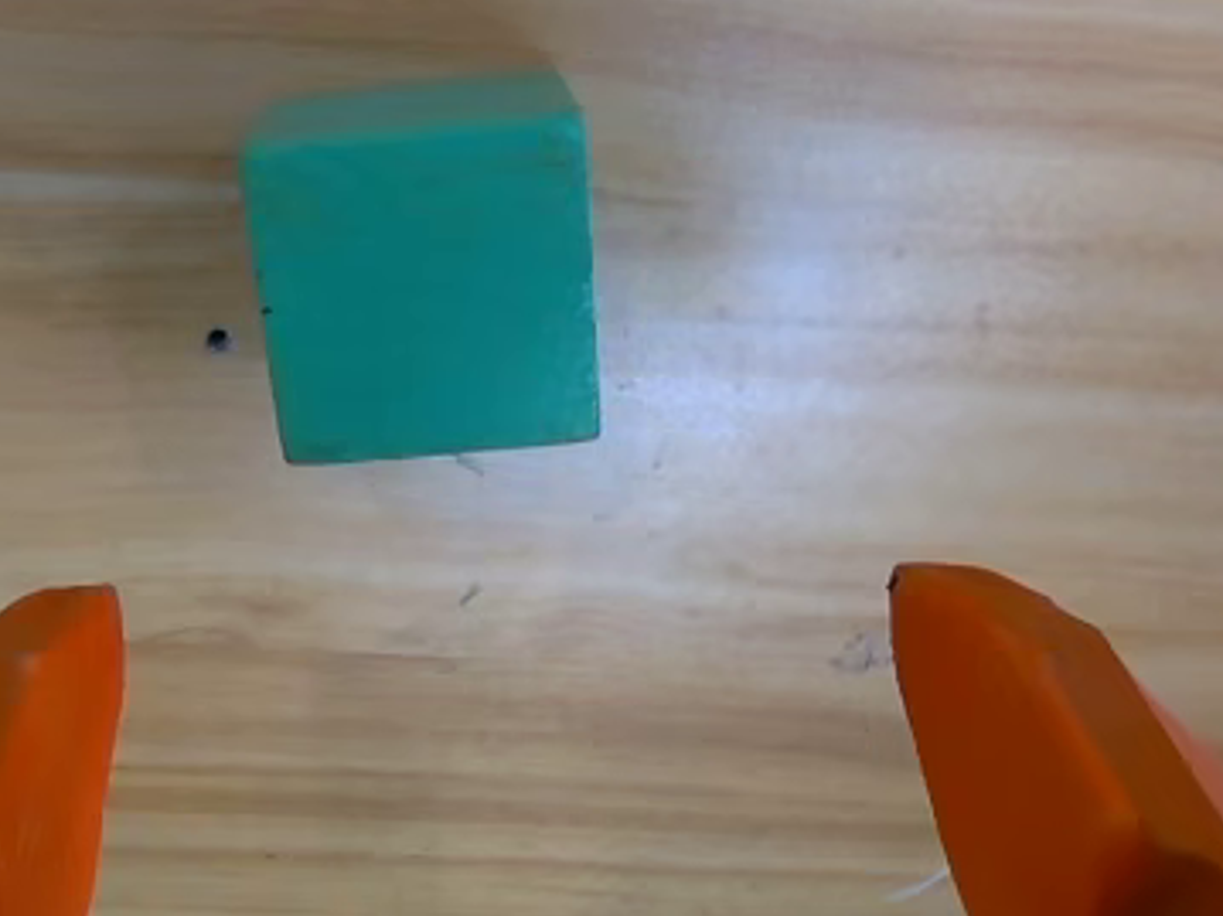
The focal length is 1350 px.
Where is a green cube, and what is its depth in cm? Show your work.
Pixel: (420, 263)
Opposite edges: (256, 286), (592, 253)
Size in the image = sqrt((592 - 256)^2 + (286 - 253)^2) = 338 px
Real size ≈ 4.0 cm
Depth = focal length * real size / size in the image = 1350 * 4.0 / 338 = 16.0 cm
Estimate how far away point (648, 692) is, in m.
0.233
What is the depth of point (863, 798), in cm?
24.3
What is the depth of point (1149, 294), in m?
0.201
